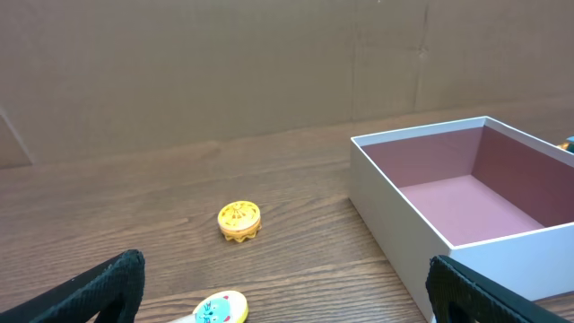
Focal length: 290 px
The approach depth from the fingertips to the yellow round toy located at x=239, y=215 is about 8.4 in.
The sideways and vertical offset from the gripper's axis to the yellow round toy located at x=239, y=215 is 2.2 in to the left and 5.4 in down.
